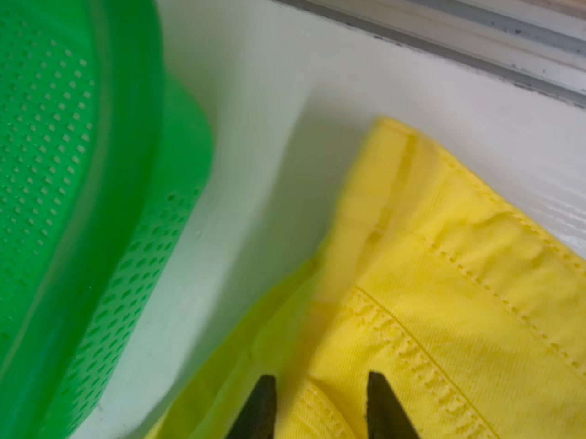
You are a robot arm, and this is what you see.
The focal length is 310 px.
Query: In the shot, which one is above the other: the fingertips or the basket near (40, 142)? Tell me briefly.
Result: The basket near (40, 142) appears above the fingertips in the shot.
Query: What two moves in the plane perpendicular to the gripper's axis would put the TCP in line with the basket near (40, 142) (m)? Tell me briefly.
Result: Move 0.162 meters left and 0.043 meters up.
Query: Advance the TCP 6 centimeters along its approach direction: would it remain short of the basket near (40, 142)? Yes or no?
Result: Yes.
